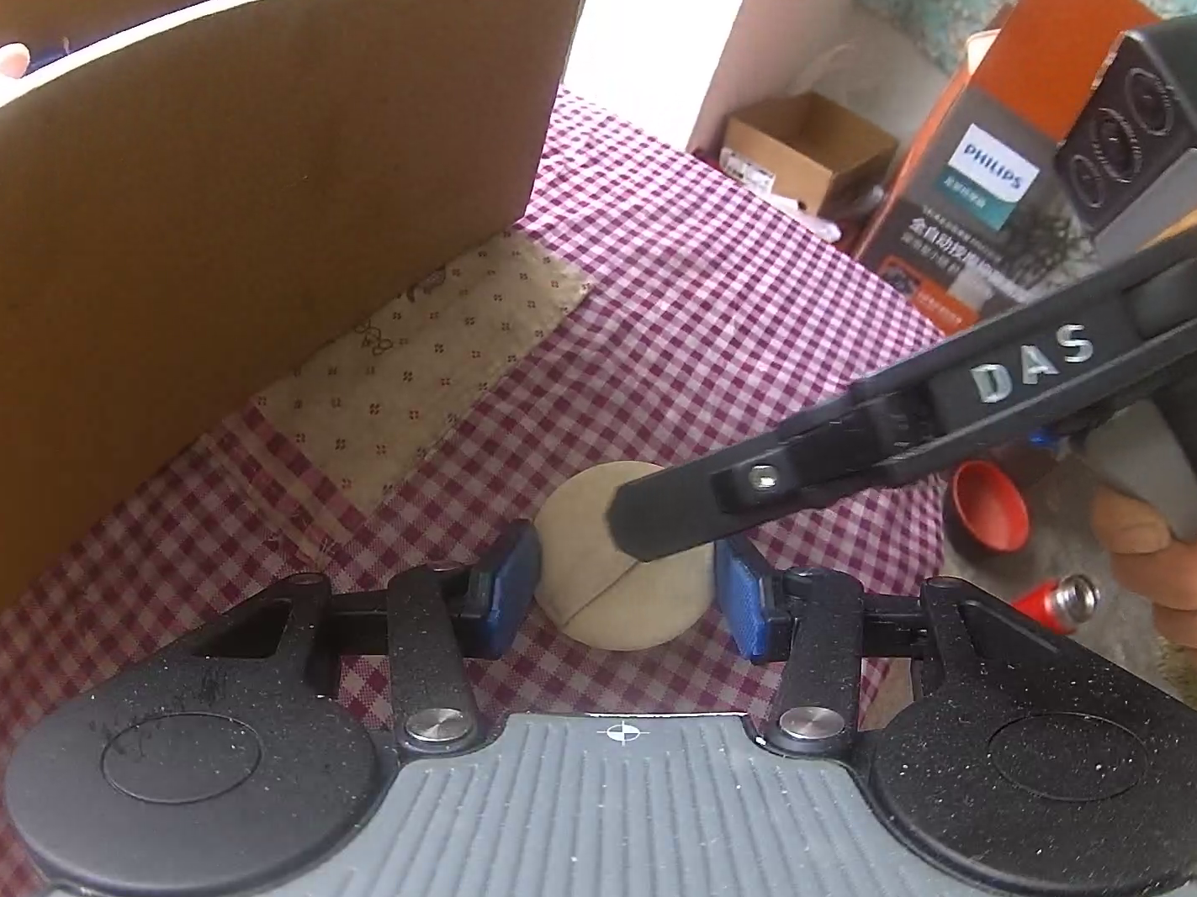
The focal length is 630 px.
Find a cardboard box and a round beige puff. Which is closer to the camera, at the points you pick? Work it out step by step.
Cardboard box: at (832, 145), depth: about 107.2 cm
Round beige puff: at (612, 601), depth: about 14.5 cm
Compare the depths: 14.5 < 107.2
Closer to the camera: round beige puff
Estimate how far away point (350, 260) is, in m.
0.167
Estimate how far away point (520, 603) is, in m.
0.119
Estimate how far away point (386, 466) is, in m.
0.166
